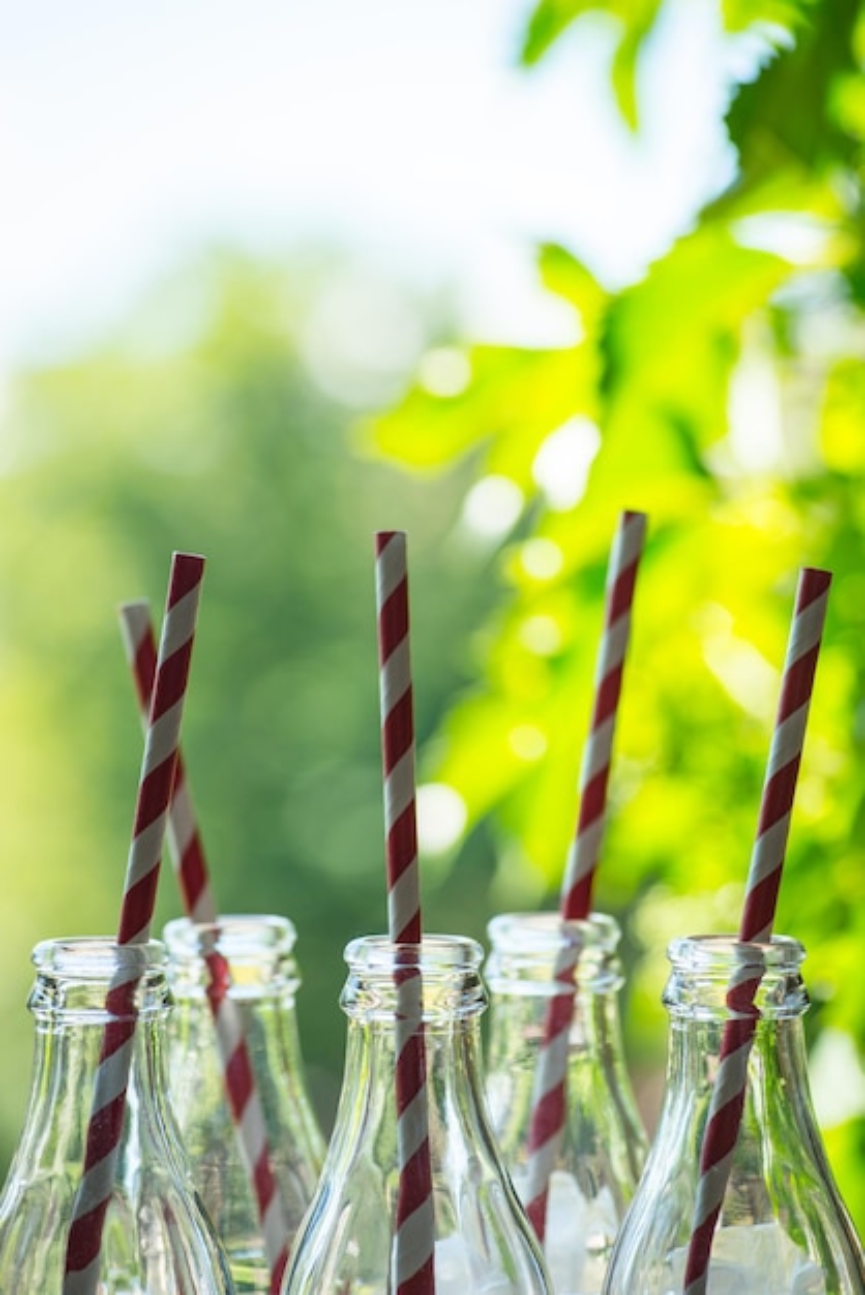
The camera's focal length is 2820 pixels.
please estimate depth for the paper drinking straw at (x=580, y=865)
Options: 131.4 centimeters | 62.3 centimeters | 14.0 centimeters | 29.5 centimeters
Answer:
62.3 centimeters
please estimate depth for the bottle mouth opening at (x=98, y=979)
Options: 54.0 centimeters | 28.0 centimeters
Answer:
54.0 centimeters
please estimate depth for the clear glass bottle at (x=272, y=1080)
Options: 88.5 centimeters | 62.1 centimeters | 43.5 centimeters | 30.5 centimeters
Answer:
62.1 centimeters
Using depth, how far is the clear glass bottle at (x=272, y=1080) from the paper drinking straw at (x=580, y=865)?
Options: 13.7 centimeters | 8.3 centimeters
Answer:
8.3 centimeters
